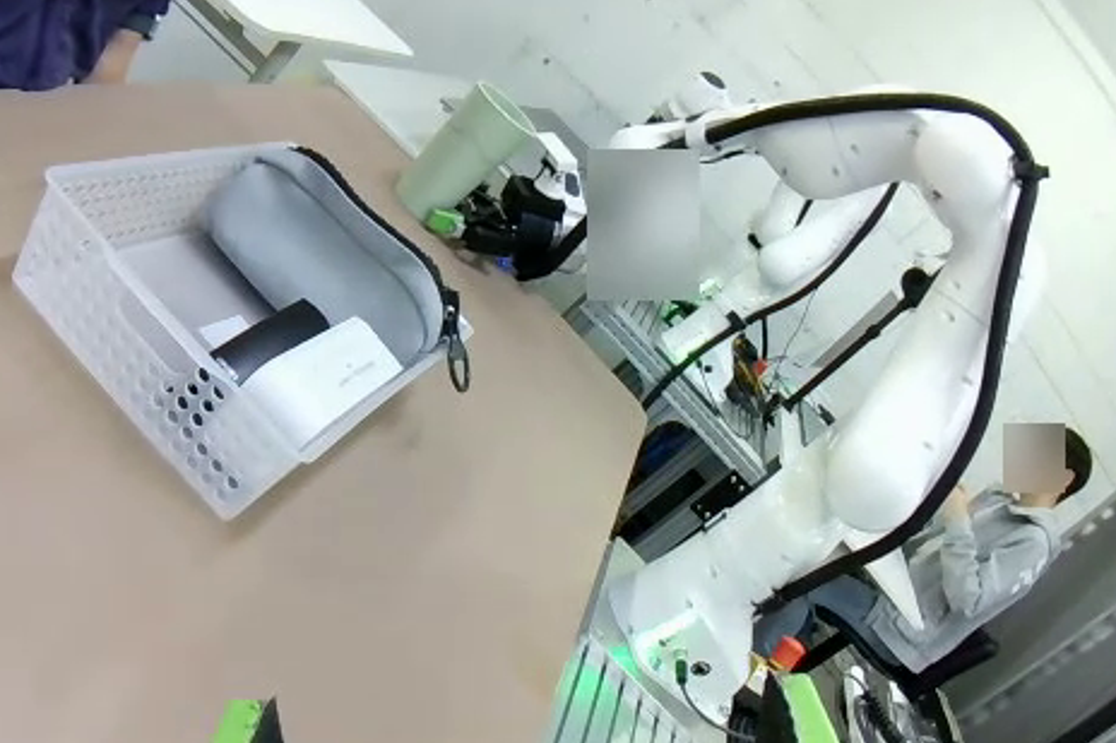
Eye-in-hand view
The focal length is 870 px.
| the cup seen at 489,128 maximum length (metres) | 0.167 |
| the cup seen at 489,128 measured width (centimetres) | 7.3 |
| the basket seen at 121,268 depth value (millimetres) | 417 |
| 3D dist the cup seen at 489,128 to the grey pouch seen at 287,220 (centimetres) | 37.9 |
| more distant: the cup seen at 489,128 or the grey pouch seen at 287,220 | cup |
